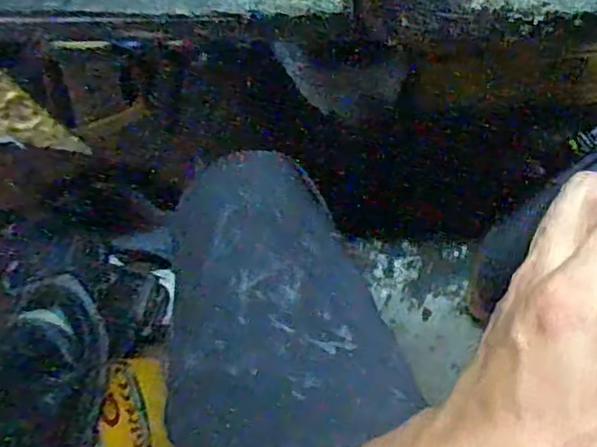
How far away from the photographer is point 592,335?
194 mm

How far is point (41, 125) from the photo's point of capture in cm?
62.2

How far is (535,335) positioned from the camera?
200mm

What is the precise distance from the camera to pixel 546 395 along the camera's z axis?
0.657ft

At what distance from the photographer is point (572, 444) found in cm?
20.0

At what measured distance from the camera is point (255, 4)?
45.2cm

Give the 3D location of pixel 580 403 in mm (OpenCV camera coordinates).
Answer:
(101, 64, 197)

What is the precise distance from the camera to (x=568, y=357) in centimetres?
19.6

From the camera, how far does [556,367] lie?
19.7 cm

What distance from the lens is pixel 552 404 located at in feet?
0.656
